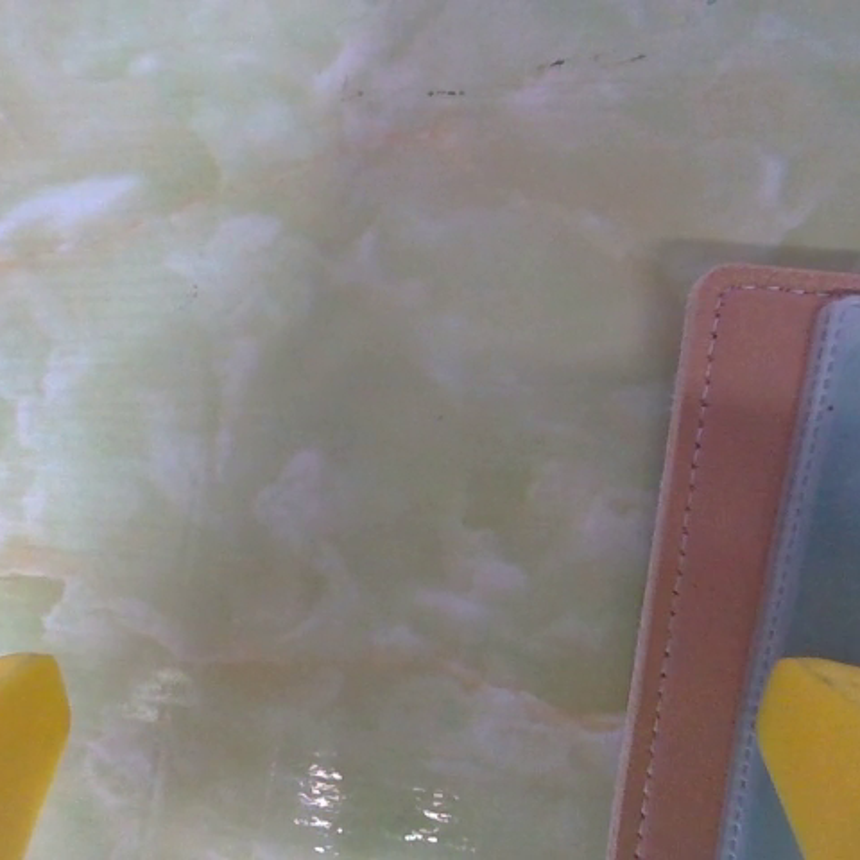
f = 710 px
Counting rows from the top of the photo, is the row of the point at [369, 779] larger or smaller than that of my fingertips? larger
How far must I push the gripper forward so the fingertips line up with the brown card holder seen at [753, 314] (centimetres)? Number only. 2.7
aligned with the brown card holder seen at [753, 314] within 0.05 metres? no
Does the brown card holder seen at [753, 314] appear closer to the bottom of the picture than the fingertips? no
